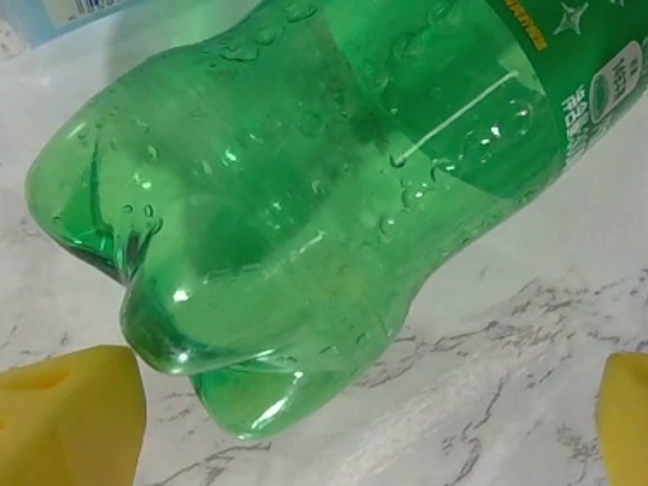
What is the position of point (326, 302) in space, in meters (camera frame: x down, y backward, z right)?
(0.008, -0.095, 0.000)

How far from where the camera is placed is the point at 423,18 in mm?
96

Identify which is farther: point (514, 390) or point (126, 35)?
point (514, 390)

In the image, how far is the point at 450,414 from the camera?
158 mm

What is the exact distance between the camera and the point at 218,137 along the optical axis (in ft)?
0.295

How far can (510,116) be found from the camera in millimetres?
98

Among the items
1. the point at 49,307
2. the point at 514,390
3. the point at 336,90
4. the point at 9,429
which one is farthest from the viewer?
the point at 514,390

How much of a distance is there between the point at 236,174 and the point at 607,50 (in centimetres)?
6.2

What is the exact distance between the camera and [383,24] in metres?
0.096

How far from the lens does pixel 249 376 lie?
0.099m

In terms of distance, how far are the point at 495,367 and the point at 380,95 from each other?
8.9 centimetres

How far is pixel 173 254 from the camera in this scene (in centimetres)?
8.9

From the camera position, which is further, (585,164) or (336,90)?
(585,164)

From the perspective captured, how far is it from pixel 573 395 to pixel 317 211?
0.104 metres

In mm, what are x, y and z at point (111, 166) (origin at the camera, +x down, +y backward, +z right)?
(-10, -91, -28)

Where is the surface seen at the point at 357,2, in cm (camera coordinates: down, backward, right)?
(-3.6, -9.8, 0.5)

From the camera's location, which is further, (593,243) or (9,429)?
(593,243)

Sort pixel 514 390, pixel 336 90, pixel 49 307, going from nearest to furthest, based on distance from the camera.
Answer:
pixel 336 90
pixel 49 307
pixel 514 390

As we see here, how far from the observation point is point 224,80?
0.093 m

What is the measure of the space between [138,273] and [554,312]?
0.360 feet

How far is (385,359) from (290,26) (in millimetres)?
83

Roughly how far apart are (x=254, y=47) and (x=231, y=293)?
0.036m

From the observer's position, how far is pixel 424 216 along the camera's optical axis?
0.325 ft
